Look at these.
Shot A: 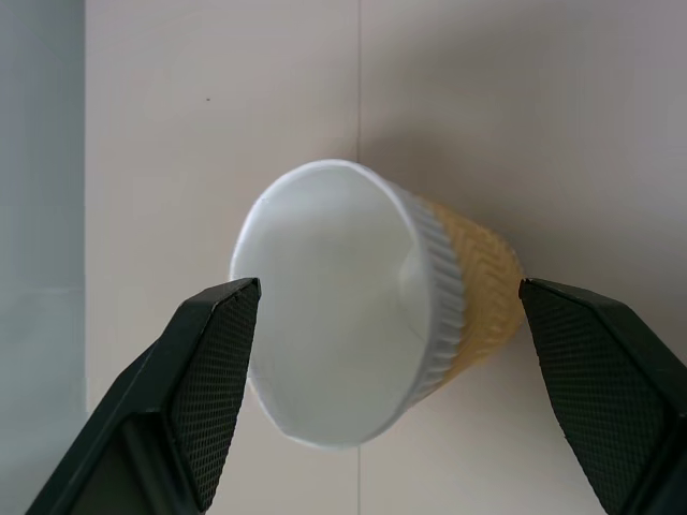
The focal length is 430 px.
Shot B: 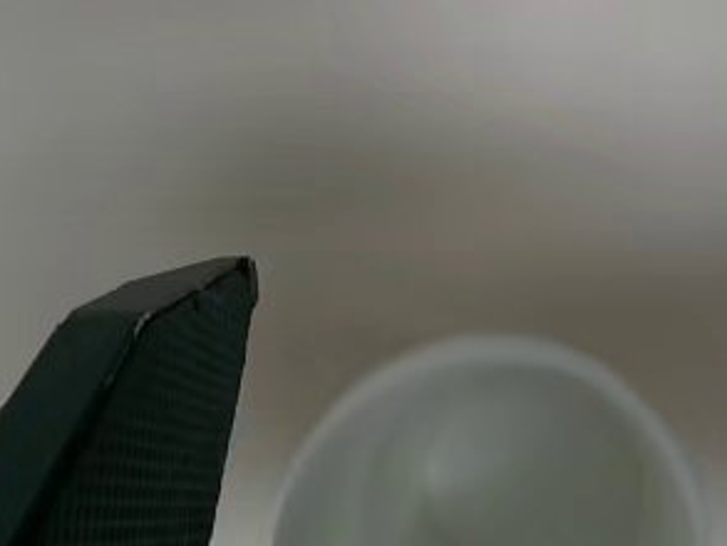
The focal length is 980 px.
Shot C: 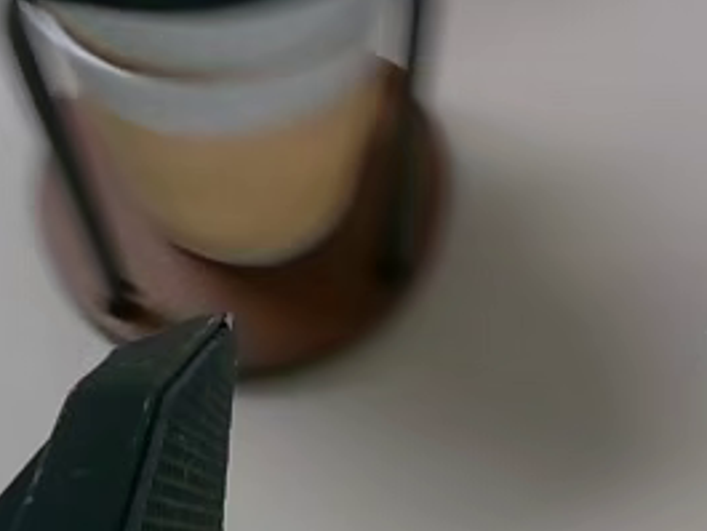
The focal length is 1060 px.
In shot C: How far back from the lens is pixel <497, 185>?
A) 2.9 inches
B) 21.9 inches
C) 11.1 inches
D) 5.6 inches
C
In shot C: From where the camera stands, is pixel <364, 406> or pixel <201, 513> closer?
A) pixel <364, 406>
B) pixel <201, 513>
B
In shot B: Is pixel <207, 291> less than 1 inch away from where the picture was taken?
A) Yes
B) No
B
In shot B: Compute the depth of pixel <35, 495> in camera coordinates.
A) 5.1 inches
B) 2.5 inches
B
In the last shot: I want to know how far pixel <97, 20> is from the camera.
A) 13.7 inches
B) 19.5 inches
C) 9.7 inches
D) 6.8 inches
D
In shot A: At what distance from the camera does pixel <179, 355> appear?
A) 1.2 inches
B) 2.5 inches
B
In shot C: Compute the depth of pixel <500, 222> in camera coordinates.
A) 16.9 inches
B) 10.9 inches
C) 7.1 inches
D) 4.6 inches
B
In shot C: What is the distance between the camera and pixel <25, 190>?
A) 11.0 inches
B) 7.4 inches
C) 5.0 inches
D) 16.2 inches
A
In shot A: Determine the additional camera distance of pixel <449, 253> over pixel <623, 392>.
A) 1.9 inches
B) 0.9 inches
A
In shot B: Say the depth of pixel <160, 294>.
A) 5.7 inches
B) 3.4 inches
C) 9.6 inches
B
